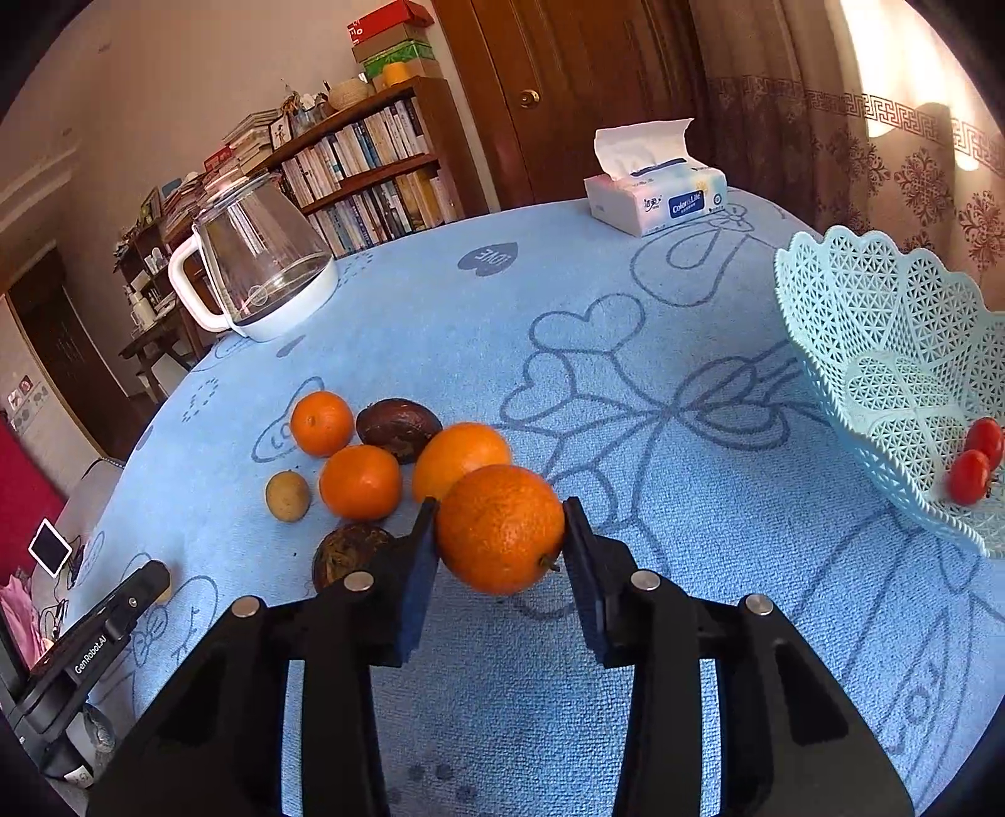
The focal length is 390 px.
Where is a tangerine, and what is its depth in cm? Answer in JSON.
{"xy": [500, 523], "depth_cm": 9.9}
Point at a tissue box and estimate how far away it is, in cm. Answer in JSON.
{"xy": [671, 191], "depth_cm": 29.2}
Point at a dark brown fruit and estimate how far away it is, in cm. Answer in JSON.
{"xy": [347, 548], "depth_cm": 14.3}
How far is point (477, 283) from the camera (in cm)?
32.3
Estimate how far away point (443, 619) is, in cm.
13.5
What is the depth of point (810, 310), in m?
0.16
